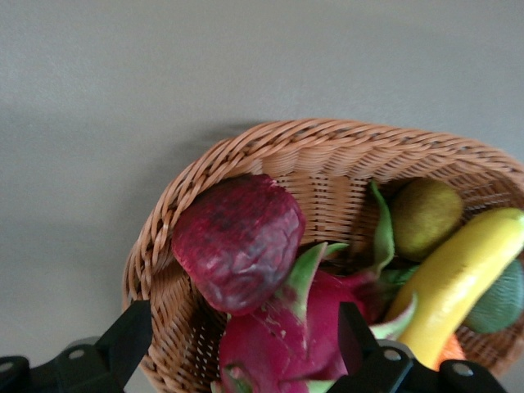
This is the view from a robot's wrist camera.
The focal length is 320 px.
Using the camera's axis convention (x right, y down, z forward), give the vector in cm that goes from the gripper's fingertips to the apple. (-0.4, -4.0, 0.1)
